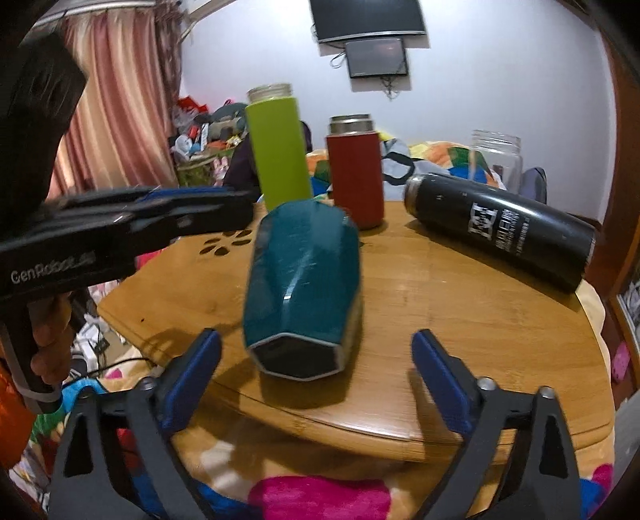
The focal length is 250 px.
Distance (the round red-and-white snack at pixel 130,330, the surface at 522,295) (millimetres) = not in frame
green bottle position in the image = 280,148
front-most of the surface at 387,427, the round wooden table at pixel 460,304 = surface at 387,427
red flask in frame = yes
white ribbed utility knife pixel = no white ribbed utility knife in this image
